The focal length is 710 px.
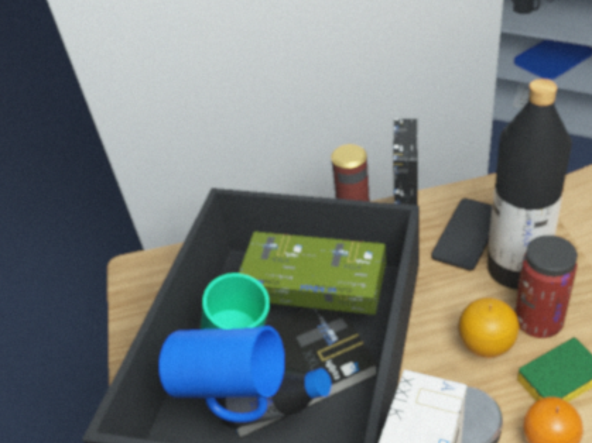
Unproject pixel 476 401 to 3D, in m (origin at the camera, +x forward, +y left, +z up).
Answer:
(0.822, -0.214, -0.214)

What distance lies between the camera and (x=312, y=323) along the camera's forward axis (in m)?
0.949

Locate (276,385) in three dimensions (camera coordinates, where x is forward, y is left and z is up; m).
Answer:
(0.773, 0.021, -0.178)

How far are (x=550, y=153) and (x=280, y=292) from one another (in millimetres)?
373

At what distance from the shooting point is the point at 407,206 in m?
0.955

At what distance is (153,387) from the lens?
0.886 m

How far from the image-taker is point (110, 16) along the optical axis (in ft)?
3.491

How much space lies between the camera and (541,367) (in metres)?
0.853

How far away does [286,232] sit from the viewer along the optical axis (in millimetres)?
1043

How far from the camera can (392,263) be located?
3.387 feet

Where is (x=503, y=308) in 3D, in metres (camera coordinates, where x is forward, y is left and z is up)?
(0.874, -0.262, -0.110)

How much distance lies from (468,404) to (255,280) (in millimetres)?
297

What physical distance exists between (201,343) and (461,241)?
0.460 m

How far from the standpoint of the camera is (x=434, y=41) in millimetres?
1314

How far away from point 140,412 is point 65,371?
1092mm

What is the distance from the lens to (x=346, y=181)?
1033mm

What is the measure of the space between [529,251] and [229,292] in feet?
1.242
